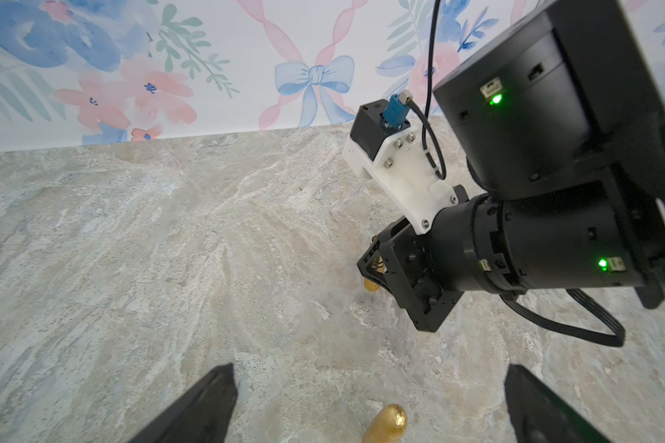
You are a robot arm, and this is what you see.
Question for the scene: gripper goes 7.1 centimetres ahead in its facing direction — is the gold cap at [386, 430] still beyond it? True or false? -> false
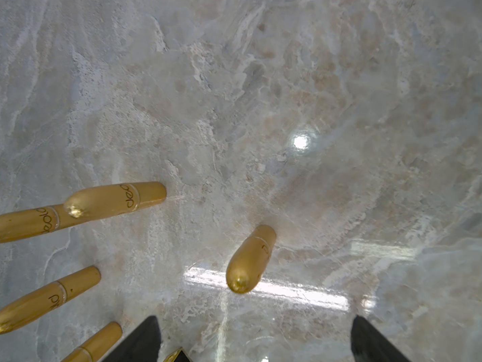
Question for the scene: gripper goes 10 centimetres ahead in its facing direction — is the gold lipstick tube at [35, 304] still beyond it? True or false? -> false
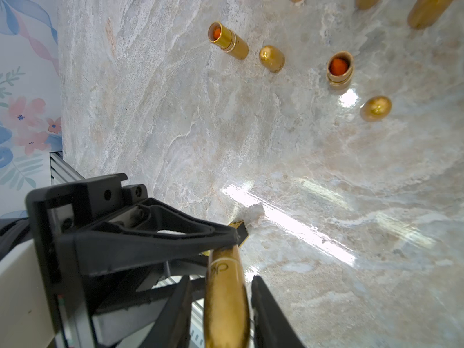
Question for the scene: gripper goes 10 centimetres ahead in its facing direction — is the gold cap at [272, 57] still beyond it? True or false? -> true
